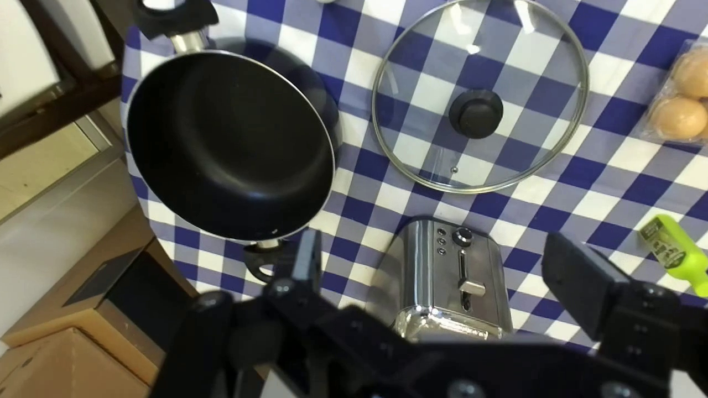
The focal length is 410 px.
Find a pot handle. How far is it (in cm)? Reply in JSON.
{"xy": [178, 21], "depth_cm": 38.5}
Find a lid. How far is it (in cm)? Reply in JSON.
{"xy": [483, 82], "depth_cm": 48.2}
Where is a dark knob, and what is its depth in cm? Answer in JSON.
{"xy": [475, 114], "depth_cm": 45.0}
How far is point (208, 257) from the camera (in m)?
0.717
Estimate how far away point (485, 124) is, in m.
0.456
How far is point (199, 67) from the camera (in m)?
0.509
